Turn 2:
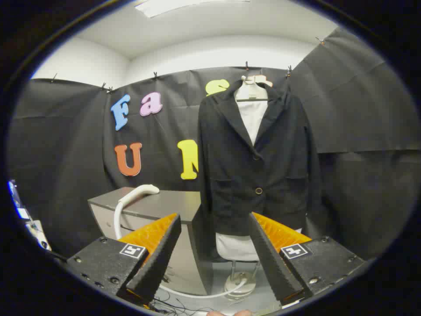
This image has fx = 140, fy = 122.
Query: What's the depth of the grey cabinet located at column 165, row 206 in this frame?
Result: 47.9 centimeters.
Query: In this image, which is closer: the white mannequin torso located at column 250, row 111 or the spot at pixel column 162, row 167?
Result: The white mannequin torso located at column 250, row 111.
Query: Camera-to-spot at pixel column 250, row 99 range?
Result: 43.5 centimeters.
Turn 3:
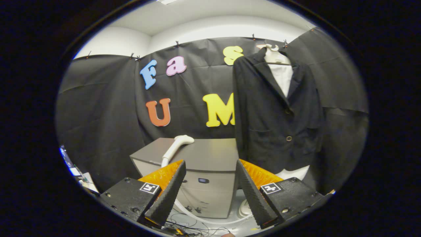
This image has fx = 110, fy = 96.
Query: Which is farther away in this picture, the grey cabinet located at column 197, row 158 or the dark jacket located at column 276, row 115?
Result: The grey cabinet.
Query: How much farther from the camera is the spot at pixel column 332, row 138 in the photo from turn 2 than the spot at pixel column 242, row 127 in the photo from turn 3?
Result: 7.9 centimeters.
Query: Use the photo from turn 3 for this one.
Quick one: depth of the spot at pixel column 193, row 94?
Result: 82.9 centimeters.
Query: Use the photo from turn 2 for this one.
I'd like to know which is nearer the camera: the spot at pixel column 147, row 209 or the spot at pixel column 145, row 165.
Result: The spot at pixel column 147, row 209.
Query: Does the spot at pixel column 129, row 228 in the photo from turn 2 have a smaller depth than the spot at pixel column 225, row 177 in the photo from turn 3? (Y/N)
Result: N.
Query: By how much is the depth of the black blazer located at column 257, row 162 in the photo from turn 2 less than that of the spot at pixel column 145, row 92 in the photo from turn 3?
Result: 46.1 centimeters.
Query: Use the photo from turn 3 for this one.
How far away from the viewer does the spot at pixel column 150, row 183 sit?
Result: 6.5 centimeters.
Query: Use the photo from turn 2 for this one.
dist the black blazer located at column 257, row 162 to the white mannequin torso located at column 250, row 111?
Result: 19.2 centimeters.
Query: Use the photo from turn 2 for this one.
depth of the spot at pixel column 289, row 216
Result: 35.9 centimeters.
